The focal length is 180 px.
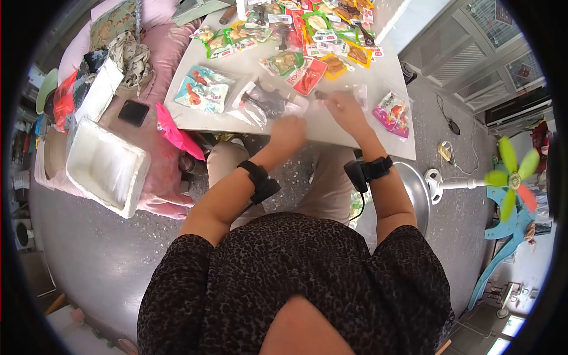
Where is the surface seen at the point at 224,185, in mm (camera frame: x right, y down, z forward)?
(-115, 14, 329)

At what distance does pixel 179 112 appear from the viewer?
41.7 centimetres

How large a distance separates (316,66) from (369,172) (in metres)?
0.34

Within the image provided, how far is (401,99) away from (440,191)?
1010 mm

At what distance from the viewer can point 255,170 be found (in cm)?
36.4

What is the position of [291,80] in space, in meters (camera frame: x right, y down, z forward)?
(0.017, -0.271, 0.454)

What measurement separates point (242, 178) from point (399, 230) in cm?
30.0

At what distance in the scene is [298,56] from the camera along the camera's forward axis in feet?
1.47

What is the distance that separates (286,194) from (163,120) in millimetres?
649

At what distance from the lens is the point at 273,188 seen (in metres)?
0.40

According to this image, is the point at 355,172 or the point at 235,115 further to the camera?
the point at 235,115

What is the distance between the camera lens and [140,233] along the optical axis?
2.538 feet

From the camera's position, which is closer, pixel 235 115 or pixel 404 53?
pixel 235 115

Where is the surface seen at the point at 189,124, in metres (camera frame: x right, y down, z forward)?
(-0.254, -0.141, 0.418)

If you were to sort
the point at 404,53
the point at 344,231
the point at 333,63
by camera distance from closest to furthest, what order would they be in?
the point at 344,231, the point at 333,63, the point at 404,53

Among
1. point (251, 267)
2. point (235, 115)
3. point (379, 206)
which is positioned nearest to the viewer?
point (251, 267)

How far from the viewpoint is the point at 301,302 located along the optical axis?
15.7 centimetres

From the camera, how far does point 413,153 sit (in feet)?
1.58

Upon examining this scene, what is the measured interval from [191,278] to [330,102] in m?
0.38

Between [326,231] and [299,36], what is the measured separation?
573mm

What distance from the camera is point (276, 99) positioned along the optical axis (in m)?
0.41

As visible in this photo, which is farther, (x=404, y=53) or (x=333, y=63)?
(x=404, y=53)

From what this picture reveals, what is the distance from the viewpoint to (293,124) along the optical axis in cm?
39.1
